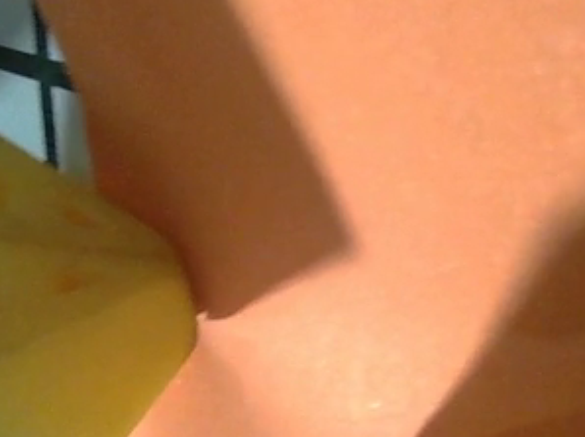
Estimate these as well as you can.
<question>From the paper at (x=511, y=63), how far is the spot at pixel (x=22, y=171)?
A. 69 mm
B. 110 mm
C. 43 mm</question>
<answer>A</answer>
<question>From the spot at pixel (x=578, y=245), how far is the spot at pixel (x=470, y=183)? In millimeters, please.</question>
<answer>12 mm.</answer>
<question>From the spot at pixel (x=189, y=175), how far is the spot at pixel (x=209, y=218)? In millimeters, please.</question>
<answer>6 mm.</answer>
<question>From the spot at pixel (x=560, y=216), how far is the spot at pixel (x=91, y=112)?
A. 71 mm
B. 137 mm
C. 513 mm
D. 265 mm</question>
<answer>A</answer>
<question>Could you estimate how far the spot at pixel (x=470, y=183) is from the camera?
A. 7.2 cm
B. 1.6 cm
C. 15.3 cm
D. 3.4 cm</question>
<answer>A</answer>
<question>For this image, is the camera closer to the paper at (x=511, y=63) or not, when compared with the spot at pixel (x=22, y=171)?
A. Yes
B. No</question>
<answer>A</answer>
